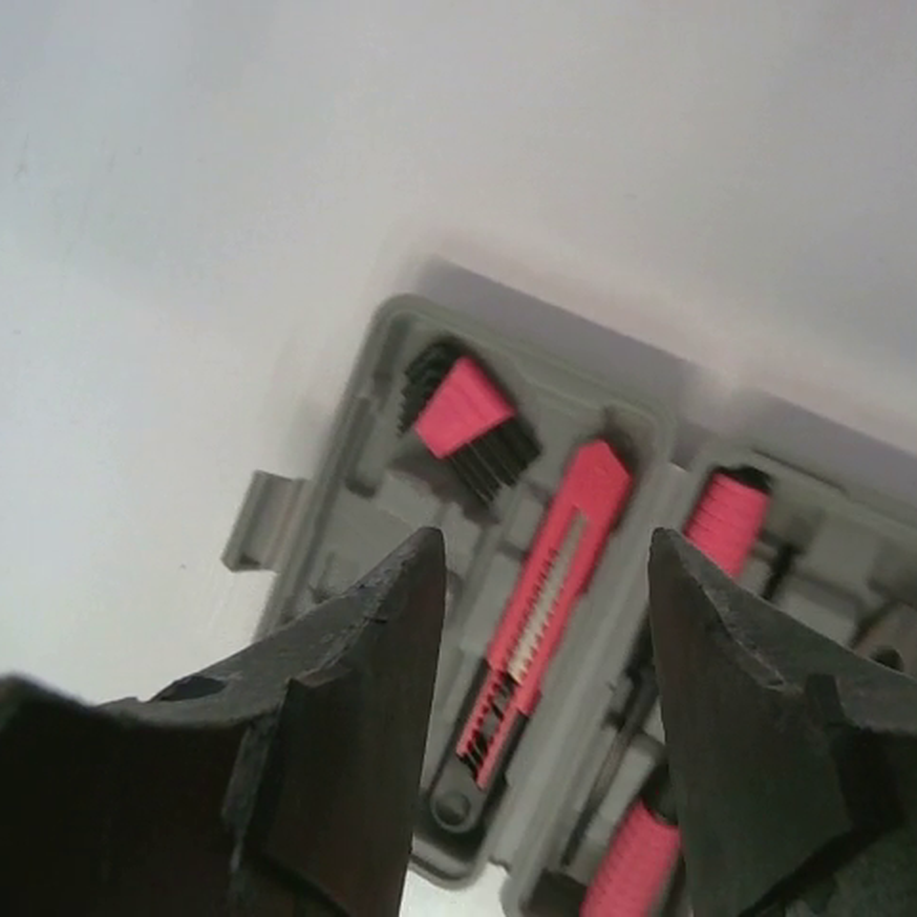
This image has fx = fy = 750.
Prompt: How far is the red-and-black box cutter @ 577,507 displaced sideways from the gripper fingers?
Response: Right 0.4 inches

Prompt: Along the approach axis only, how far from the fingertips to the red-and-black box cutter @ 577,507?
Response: Roughly 3.0 inches

